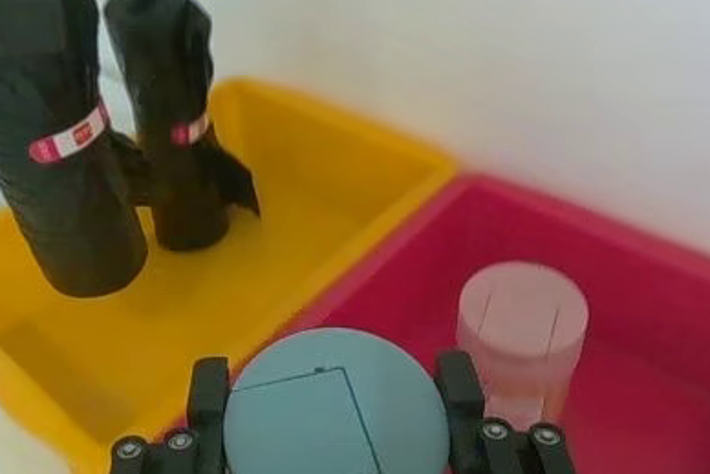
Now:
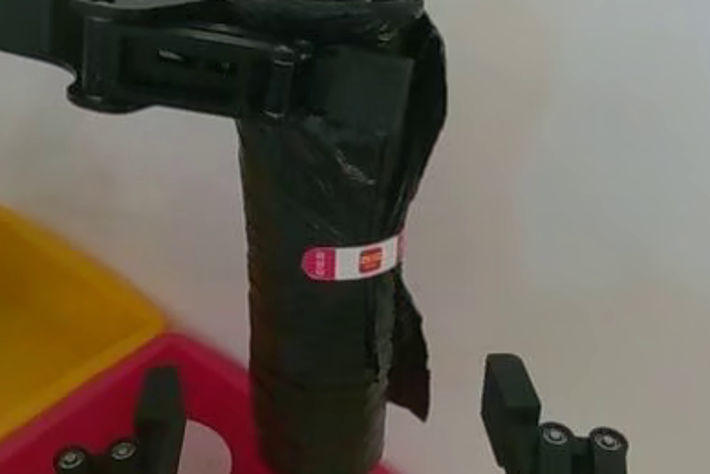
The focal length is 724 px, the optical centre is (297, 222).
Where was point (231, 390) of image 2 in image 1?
[565, 227]
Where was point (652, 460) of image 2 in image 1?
out of view
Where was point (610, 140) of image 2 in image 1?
out of view
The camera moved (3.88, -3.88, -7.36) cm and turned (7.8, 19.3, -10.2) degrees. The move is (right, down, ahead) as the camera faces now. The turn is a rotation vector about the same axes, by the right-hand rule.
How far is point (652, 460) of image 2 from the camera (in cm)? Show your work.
Same point in image 1: out of view, so can't triangulate
Depth ≈ 33.6 cm
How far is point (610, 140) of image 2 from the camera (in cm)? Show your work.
Same point in image 1: out of view, so can't triangulate
Depth ≈ 30.1 cm
